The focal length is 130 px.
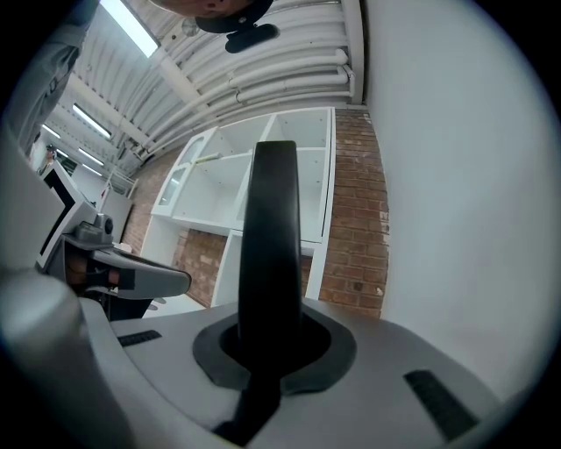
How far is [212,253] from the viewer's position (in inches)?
30.69

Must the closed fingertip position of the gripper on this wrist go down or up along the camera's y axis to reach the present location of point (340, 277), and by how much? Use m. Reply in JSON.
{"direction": "down", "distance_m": 0.179}

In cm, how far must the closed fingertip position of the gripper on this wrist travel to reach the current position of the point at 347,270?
55.8

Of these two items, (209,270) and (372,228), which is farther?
(209,270)

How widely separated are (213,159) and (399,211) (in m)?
0.90

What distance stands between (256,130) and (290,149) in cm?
80.3

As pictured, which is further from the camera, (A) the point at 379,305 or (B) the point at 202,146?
(B) the point at 202,146

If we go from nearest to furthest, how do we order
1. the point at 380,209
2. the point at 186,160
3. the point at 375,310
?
the point at 375,310, the point at 380,209, the point at 186,160

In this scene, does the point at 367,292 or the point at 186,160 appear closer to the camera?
the point at 367,292

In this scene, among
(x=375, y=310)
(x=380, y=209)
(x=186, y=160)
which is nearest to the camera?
(x=375, y=310)

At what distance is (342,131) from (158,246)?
4.940 feet

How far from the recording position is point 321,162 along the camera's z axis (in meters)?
0.46

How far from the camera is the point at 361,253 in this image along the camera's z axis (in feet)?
1.81

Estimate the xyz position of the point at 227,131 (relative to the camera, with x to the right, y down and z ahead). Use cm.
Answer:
(-34.4, -60.5, 71.3)

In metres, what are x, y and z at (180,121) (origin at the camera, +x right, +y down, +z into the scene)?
(-1.319, -1.370, 1.209)

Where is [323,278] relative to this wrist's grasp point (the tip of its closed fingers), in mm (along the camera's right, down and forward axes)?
(202, 186, 459)

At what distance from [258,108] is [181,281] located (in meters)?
1.57

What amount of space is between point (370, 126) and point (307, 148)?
83.2 cm

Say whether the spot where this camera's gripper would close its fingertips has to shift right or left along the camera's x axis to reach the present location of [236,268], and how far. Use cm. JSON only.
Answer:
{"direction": "left", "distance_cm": 14.9}

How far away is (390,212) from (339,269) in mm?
383

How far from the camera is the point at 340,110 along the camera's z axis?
885 millimetres

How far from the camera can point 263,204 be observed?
7.5cm

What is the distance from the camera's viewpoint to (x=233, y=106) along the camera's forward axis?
1.05m

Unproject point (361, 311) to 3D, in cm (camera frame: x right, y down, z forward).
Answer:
(35.7, 38.0, 47.4)

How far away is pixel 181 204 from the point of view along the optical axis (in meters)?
0.58

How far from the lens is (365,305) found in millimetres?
478

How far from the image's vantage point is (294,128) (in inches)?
24.40
